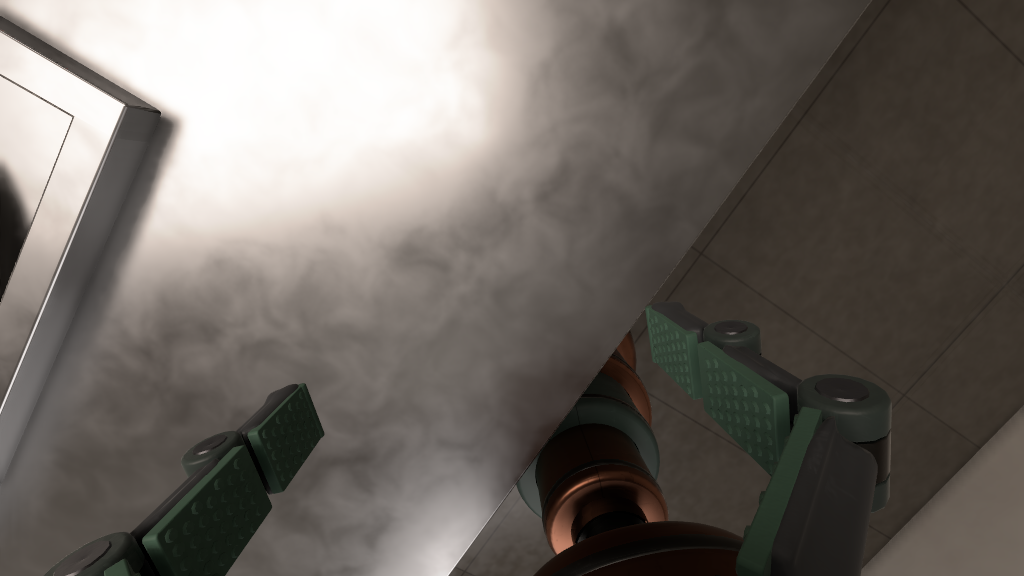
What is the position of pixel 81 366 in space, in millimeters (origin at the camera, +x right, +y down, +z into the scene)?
(-428, 78, 406)

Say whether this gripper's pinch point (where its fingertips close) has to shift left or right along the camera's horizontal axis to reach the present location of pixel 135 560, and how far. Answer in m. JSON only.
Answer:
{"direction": "left", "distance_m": 0.072}

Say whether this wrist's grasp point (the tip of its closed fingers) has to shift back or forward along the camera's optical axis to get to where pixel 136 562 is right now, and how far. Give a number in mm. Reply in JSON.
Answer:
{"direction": "back", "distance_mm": 75}

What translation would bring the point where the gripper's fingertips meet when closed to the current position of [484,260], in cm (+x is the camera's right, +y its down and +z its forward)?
(-1.5, -6.1, 23.6)

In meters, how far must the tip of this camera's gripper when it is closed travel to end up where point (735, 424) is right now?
0.092

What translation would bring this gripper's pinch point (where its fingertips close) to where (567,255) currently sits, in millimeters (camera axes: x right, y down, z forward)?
(67, -66, 239)

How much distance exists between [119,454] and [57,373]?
0.102 meters

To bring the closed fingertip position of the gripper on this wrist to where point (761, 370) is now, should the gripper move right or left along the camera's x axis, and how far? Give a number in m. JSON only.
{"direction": "right", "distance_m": 0.076}

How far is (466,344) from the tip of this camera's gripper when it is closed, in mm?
260

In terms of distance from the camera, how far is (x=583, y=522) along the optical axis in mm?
632

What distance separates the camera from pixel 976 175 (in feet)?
4.376

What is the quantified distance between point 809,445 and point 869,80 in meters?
1.691

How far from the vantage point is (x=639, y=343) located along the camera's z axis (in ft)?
4.640

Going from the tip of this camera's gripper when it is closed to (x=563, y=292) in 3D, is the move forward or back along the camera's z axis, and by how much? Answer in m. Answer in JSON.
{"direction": "forward", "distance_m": 0.248}

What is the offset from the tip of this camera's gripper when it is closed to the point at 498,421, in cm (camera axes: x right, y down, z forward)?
(-0.3, 11.2, 28.0)

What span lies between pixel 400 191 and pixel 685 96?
0.277m

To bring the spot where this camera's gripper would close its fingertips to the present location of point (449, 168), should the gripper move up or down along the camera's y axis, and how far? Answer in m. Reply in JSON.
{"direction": "up", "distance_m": 0.145}

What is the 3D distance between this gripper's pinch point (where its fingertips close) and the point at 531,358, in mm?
269

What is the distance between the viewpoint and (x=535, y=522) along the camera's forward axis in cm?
157.4

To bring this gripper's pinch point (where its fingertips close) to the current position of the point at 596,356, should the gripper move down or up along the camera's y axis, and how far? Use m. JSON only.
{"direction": "down", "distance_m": 0.039}
